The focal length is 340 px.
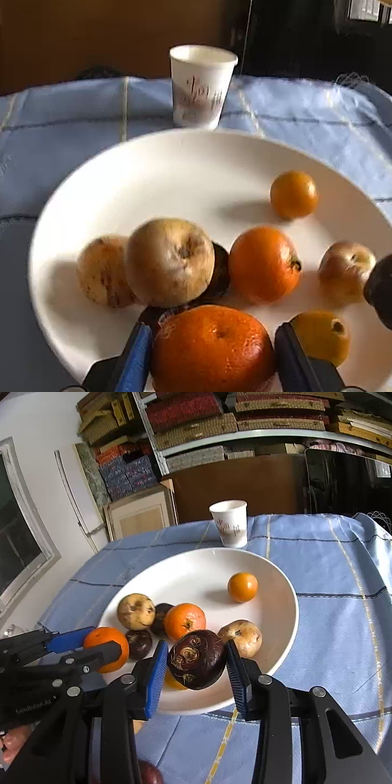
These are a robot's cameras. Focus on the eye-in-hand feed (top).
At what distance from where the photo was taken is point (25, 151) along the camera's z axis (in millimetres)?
323

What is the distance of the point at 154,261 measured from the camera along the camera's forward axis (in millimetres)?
150

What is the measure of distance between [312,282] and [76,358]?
0.161 metres

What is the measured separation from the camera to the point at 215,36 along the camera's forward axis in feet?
3.618

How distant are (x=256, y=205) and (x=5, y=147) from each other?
272mm

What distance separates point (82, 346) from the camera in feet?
0.493

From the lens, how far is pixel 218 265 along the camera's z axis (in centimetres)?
19.1

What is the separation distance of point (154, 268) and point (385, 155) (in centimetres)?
37.6

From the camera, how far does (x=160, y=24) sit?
104.5 centimetres

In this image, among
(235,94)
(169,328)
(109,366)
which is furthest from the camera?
(235,94)

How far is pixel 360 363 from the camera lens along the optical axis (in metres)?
0.160

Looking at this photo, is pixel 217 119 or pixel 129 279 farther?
pixel 217 119

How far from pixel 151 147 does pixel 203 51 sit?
0.530 feet

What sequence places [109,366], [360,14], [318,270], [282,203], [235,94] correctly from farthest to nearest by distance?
[360,14]
[235,94]
[282,203]
[318,270]
[109,366]

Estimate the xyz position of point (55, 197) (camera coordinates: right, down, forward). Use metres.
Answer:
(-0.096, -0.002, 0.218)

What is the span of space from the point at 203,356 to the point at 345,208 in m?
0.209

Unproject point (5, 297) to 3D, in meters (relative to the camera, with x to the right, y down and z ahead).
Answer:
(-0.128, 0.063, 0.192)

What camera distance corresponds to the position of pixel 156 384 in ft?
0.336

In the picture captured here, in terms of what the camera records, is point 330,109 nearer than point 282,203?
No

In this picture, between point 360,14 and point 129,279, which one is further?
point 360,14

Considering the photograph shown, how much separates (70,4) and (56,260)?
41.77 inches

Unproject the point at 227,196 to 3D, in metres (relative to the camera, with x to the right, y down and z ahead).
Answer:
(0.026, 0.000, 0.280)

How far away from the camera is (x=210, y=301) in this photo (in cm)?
18.3
